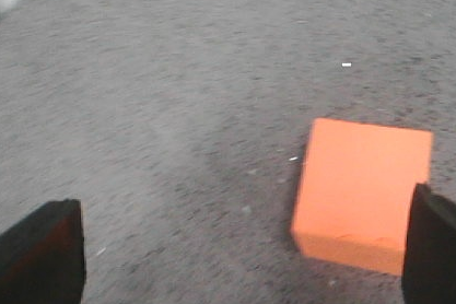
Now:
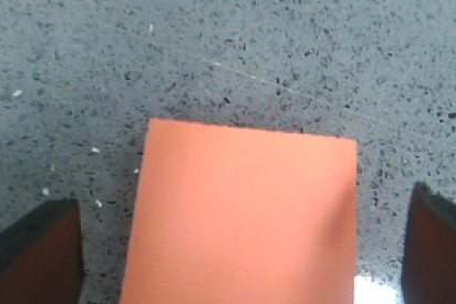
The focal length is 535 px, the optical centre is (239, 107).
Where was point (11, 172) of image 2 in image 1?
[233, 161]
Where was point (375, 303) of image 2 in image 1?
out of view
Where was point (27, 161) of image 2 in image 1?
[242, 155]
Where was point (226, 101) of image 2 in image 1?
hidden
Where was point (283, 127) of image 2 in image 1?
hidden
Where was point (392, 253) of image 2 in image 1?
out of view
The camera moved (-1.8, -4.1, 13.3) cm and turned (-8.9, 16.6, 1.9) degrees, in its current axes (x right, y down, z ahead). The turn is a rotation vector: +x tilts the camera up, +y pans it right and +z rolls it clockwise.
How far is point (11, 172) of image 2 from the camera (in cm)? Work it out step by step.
Match in image 1: (233, 161)
Lens distortion: small
Corrected for the turn = (233, 161) rotated by (8.9, -16.6, -1.9) degrees = (73, 81)
Shift in y = 81 - 172 = -91 px
Pixels from centre = 81 - 107 = -26 px
Depth = (focal length * move down - pixels from centre * move ahead) / shift = (535 * (-4.1) - (-26) * 13.3) / (-91) = (-2193.5 - (-345.8)) / (-91) = -1847.7 / (-91) = 20.3 cm
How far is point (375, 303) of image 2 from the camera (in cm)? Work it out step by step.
Match in image 1: out of view, so can't triangulate
Depth by eye ~ 19.5 cm
